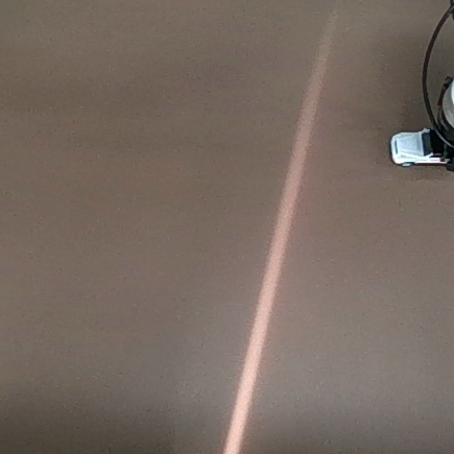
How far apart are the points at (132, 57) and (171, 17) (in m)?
0.105
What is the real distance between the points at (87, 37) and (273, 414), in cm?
68.3
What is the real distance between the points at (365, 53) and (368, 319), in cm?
45.2
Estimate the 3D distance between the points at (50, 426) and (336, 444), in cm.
41.0
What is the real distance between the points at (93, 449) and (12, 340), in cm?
19.7
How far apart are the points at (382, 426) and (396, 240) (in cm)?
27.7
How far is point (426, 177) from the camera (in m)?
1.101
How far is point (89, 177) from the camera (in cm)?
110.2
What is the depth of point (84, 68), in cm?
116.7
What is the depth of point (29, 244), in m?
1.066
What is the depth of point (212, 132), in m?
1.128
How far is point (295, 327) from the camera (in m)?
1.029
